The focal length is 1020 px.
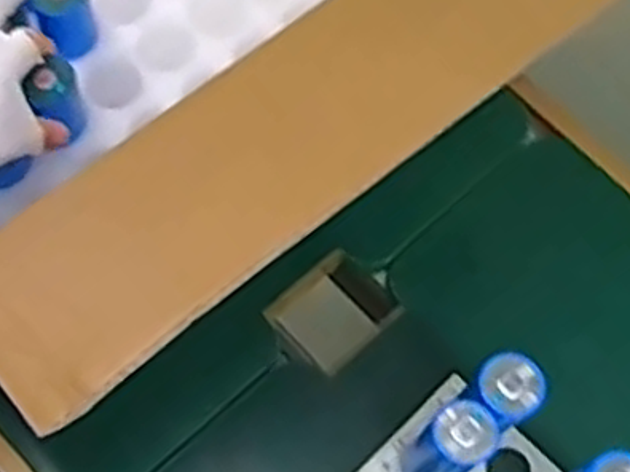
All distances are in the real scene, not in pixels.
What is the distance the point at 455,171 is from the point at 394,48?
0.272 m

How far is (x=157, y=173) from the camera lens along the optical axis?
0.553 m

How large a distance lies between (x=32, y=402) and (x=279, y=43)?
269mm

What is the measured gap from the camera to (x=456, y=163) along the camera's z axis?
85.6 centimetres

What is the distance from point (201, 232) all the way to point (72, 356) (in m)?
0.092

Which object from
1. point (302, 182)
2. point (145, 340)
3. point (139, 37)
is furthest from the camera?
point (139, 37)

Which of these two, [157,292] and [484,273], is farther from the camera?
[484,273]

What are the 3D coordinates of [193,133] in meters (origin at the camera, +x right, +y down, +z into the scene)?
(-0.068, -0.058, 0.571)

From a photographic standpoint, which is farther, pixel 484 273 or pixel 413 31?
pixel 484 273

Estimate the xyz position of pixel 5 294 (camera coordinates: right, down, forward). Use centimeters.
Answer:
(-16.1, 3.0, 51.9)

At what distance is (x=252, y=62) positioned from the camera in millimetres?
605

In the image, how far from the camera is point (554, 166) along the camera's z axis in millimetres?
872

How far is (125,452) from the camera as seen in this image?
2.536 ft

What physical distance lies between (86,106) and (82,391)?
0.316 m

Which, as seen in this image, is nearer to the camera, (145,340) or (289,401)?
(145,340)

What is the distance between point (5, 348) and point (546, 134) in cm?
53.0

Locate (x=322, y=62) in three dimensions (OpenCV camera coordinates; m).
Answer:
(0.004, -0.100, 0.595)

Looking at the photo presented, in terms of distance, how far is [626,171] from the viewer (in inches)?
34.89

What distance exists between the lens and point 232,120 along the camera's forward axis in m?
0.570

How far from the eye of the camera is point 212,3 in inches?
30.16

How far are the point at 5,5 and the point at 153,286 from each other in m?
0.273

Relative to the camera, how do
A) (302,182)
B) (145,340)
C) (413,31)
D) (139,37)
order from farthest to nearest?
(139,37) > (413,31) > (302,182) > (145,340)

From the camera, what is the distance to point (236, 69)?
0.603 metres
